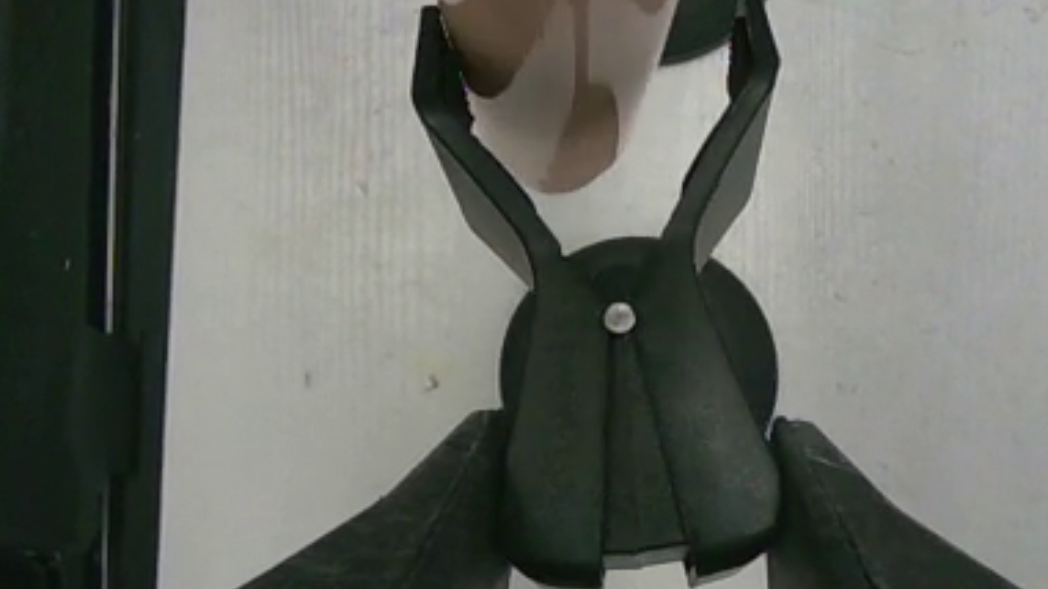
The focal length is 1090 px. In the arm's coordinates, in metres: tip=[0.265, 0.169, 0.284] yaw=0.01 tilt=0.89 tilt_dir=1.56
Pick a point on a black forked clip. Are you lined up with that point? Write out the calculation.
Black forked clip: pixel (612, 342)
Where the gripper would land if lowered vertically: (641, 446)
Gap right in the image ≈ -0.005 m
Gap up in the image ≈ 0.015 m
Image right, in the arm's axes = (cos(yaw), sin(yaw)) = (cos(0.01), sin(0.01)) = (1.000, 0.010)
Image up, in the arm's axes = (-sin(yaw), cos(yaw)) = (-0.010, 1.000)
Move = gap right × image right + gap up × image up = -0.005 × (1.000, 0.010) + 0.015 × (-0.010, 1.000) = (-0.005, 0.015) m
New position = tip + move = (0.265, 0.169) + (-0.005, 0.015) = (0.260, 0.184) m
Distance to move = √((-0.005)² + 0.015²) = 0.016 m
Lined up (within 0.02 m)? 0.016 < 0.02, so yes
